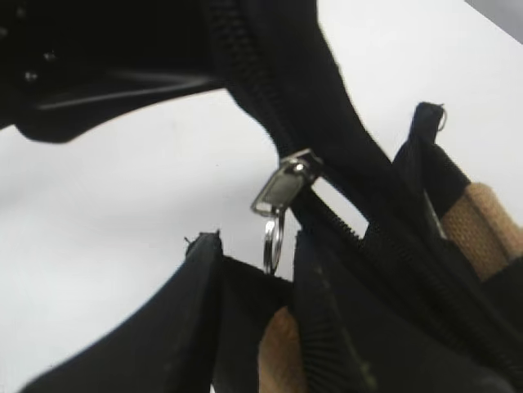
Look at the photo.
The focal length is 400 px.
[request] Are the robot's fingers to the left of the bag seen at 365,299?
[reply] yes
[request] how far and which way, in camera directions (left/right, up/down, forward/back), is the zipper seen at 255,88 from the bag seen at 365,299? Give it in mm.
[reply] 23 left / 45 up / 3 forward
